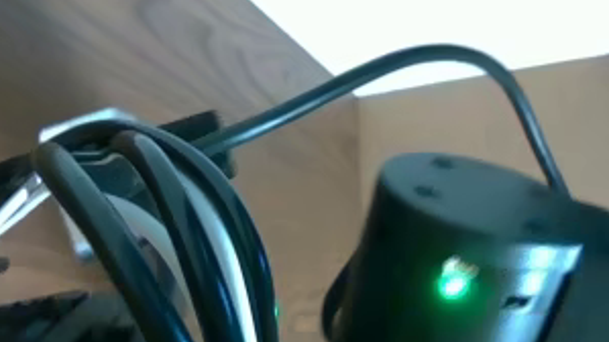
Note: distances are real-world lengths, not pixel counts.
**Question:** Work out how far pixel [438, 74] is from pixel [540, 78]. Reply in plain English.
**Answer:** Roughly 136 millimeters in a straight line.

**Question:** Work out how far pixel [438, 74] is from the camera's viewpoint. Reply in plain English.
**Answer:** About 974 millimeters from the camera.

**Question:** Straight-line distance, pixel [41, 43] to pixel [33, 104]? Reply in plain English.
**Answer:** The distance is about 41 millimeters.

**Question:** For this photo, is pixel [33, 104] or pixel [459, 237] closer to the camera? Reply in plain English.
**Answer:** It looks like pixel [459, 237] is nearer.

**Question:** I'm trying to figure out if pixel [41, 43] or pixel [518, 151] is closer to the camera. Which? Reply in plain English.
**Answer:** Pixel [41, 43] is in front.

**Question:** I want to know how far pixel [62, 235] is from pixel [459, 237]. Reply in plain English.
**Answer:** About 316 millimeters apart.

